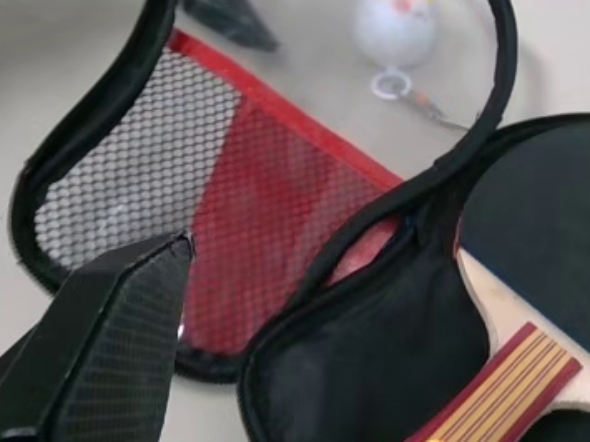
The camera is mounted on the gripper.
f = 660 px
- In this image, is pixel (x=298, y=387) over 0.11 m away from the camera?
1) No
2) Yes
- 2
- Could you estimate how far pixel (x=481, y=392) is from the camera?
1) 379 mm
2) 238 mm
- 2
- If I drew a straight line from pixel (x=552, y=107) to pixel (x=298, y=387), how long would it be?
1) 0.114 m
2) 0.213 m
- 2
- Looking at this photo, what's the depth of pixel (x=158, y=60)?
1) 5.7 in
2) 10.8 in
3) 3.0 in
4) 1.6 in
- 2
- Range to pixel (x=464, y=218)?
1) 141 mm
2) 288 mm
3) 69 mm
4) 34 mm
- 2
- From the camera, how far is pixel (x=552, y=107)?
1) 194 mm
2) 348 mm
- 2
